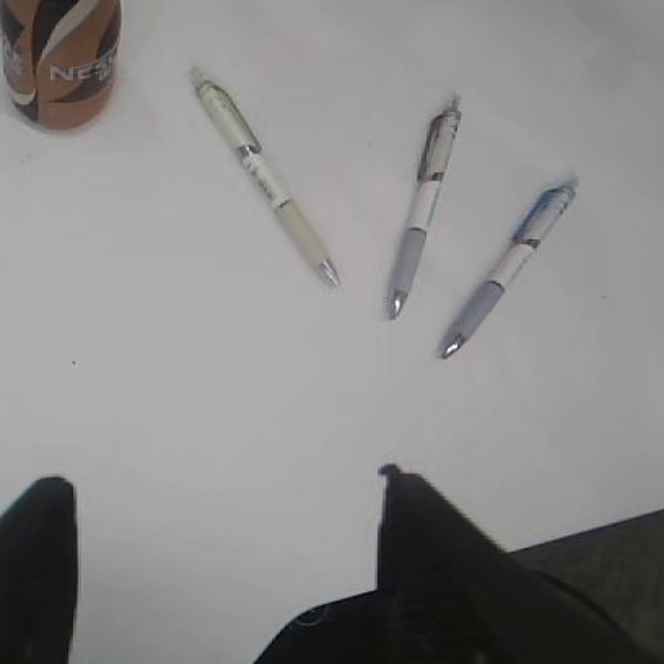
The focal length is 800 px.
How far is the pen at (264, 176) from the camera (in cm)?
46.5
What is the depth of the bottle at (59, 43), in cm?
36.9
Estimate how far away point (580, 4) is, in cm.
53.1
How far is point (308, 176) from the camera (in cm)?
46.5
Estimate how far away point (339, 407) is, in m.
0.44
